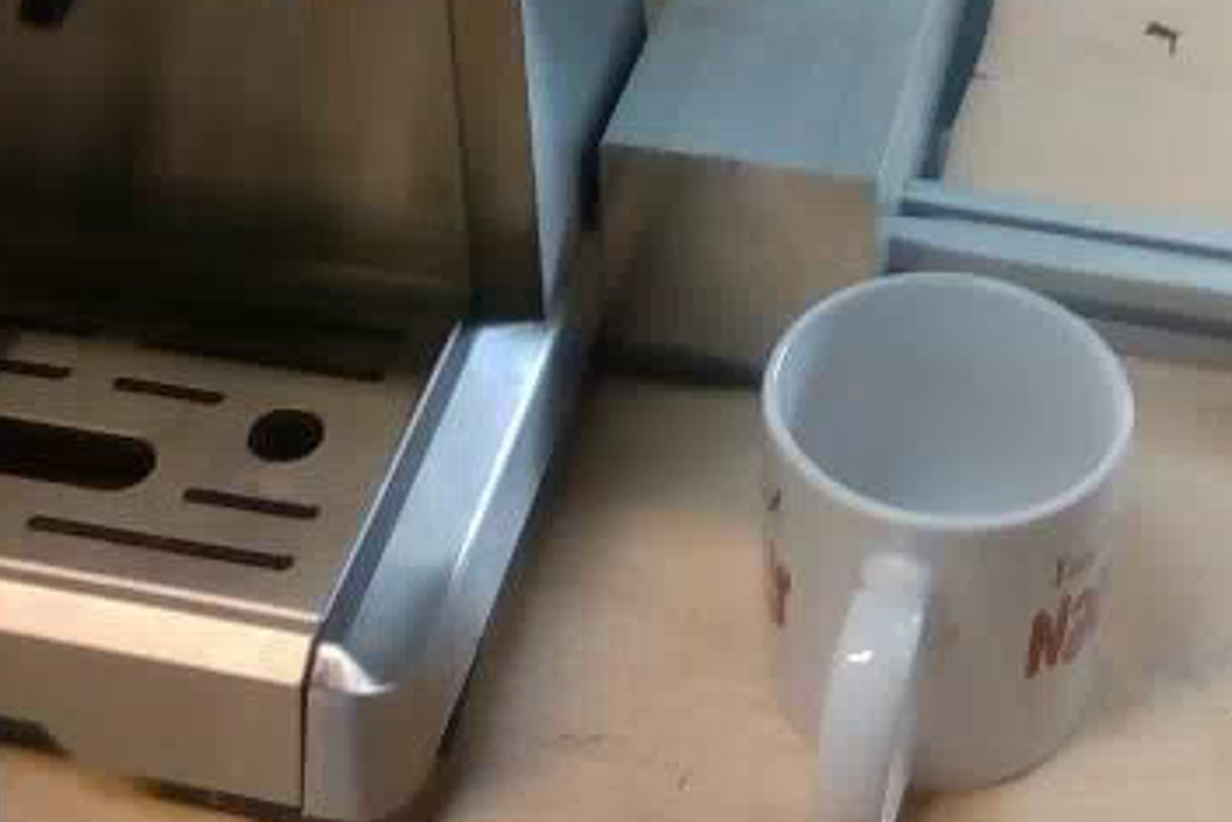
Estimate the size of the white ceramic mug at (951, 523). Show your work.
True size ≈ 12.1 cm
Opposite edges: (940, 273), (963, 790)
Apparent size = √((963 − 940)² + (790 − 273)²) = 518 px
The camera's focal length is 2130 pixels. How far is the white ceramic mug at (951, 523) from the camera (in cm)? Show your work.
Depth = focal length × true size / apparent size = 2130 × 12.1 / 518 = 49.8 cm
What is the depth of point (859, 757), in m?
0.44
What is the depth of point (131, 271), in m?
0.58
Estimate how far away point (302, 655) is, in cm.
47.6
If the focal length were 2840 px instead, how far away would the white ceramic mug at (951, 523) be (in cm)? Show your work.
Depth = focal length × true size / apparent size = 2840 × 12.1 / 518 = 66.3 cm
